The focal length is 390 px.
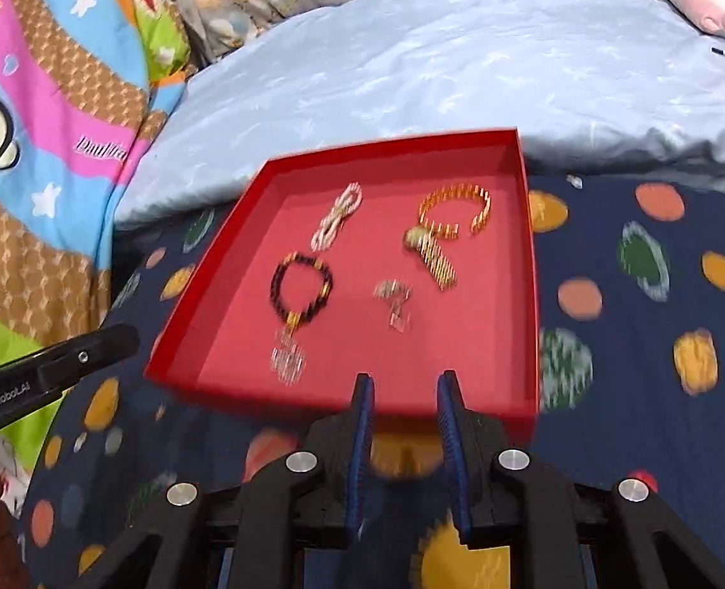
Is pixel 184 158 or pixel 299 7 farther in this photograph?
pixel 299 7

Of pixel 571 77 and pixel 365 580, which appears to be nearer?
pixel 365 580

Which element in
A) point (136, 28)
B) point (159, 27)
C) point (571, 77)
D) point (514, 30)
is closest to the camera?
point (571, 77)

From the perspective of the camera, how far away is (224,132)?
0.497 m

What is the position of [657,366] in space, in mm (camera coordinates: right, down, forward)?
(172, 43, 181)

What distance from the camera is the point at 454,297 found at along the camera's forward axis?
260 millimetres

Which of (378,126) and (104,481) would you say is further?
(378,126)

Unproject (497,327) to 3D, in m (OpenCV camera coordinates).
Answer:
(0.084, 0.021, 0.235)

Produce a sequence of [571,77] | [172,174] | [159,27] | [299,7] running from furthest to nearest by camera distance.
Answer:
[299,7] → [159,27] → [172,174] → [571,77]

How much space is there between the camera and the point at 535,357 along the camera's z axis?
0.164m

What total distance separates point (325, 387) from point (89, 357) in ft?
0.476

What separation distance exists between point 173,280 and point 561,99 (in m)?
0.446

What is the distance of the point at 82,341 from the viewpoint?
0.515 ft

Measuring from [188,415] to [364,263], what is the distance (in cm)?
17.9

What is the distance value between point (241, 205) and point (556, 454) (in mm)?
310

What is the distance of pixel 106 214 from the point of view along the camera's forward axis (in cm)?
47.6

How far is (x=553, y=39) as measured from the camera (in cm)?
45.6

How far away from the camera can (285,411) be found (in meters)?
0.207

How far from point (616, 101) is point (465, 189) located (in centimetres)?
20.3

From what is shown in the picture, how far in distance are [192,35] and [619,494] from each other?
121.4cm

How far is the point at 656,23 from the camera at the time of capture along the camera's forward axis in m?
0.466

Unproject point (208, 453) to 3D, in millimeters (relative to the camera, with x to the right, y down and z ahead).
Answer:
(-107, 107, 241)

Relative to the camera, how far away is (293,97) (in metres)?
0.507
